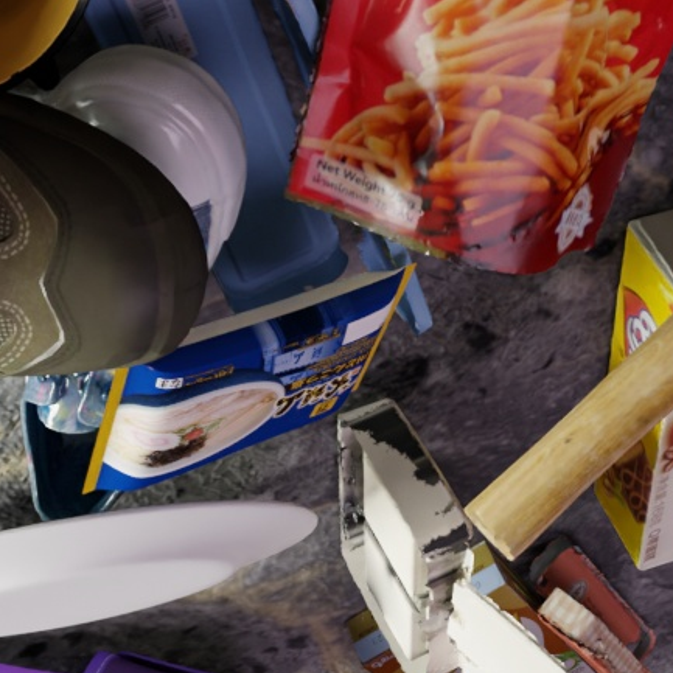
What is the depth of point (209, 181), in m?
0.527
